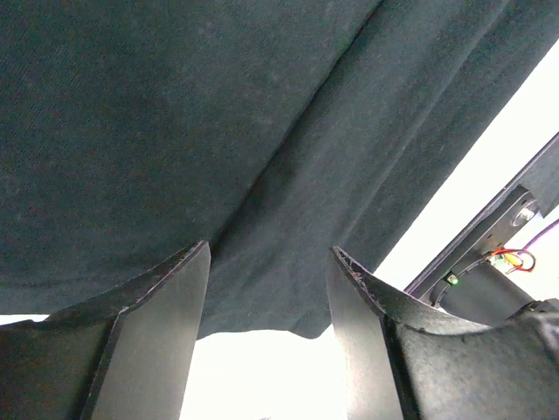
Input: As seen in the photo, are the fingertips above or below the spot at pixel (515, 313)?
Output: above
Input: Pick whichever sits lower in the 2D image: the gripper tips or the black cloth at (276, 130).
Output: the gripper tips
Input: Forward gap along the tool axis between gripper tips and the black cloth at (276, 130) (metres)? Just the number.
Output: 0.034
